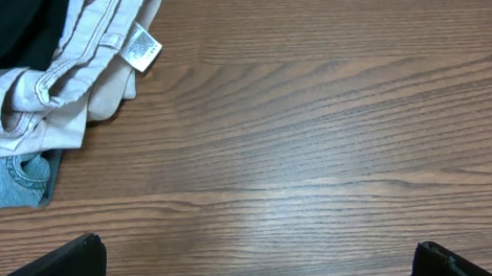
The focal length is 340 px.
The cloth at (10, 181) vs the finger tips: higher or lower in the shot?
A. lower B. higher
B
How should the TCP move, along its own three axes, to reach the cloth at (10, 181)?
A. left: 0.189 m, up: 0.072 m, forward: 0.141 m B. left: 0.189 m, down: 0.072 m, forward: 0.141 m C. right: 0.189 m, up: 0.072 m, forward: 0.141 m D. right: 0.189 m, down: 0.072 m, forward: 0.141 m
B
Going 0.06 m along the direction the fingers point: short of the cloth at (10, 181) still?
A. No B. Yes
B
